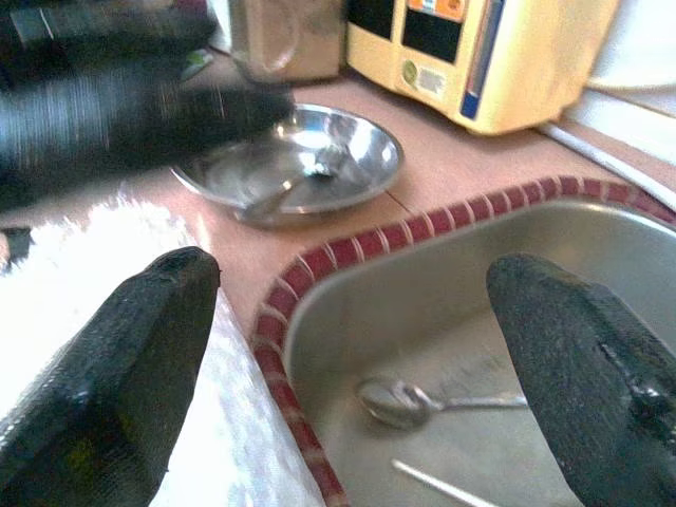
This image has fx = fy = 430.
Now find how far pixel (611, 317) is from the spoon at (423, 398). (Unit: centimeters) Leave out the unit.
30.9

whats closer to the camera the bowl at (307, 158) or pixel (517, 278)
pixel (517, 278)

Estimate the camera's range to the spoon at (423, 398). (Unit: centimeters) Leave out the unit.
35.0

